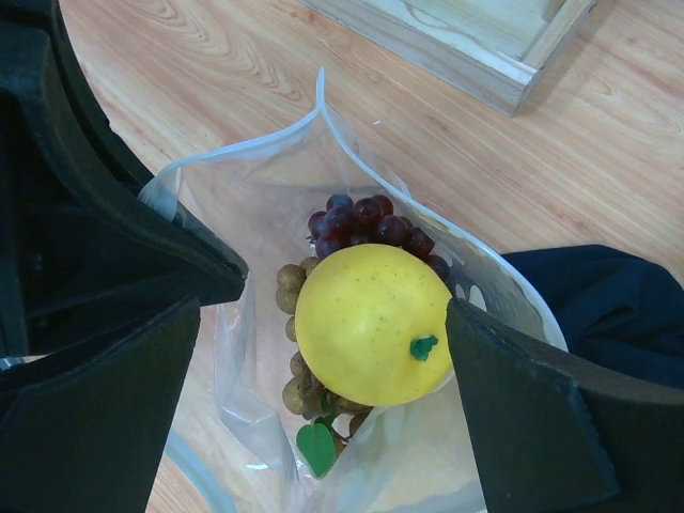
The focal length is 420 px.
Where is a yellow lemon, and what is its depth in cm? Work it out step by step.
Pixel: (371, 304)
Endpoints: (371, 244), (374, 405)
Size in the image = sqrt((374 - 371)**2 + (405 - 244)**2) = 161 px
Real size ~ 7.4 cm
Depth = focal length * real size / size in the image = 420 * 7.4 / 161 = 19.3 cm
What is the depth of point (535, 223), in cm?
35.5
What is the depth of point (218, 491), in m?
0.362
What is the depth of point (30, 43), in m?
0.083
